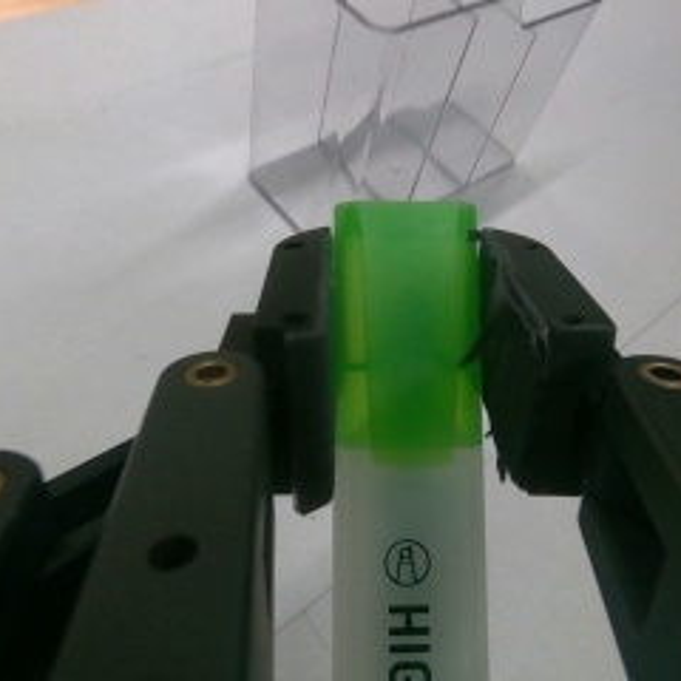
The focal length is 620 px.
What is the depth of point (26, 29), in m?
0.294
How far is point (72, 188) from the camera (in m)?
0.246
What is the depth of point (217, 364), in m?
0.080
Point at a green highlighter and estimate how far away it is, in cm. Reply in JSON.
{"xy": [410, 631], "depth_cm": 10.2}
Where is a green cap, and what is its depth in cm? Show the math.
Pixel: (407, 262)
Edge pixels: (408, 202), (408, 463)
Span in pixels = 463 - 202 = 261 px
True span ~ 4.5 cm
Distance from the camera = focal length * true span / span in pixels = 620 * 4.5 / 261 = 10.7 cm
